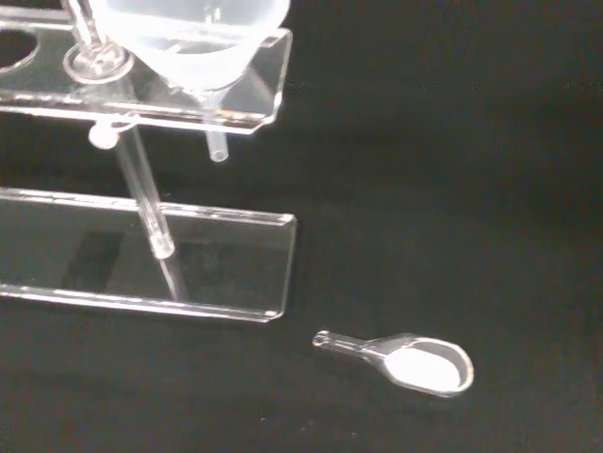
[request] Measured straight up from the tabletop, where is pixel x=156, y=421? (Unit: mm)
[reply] 0
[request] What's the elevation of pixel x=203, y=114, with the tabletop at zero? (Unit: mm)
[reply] 182
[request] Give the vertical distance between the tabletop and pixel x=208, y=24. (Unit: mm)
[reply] 200
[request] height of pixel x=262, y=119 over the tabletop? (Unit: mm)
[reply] 184
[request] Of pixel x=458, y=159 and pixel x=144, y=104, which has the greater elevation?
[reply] pixel x=144, y=104
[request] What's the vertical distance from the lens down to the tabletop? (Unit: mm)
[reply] 373
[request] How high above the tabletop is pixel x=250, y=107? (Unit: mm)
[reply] 185
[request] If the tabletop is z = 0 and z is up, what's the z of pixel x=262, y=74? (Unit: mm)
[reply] 187
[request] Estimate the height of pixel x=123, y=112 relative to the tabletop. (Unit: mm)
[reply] 180
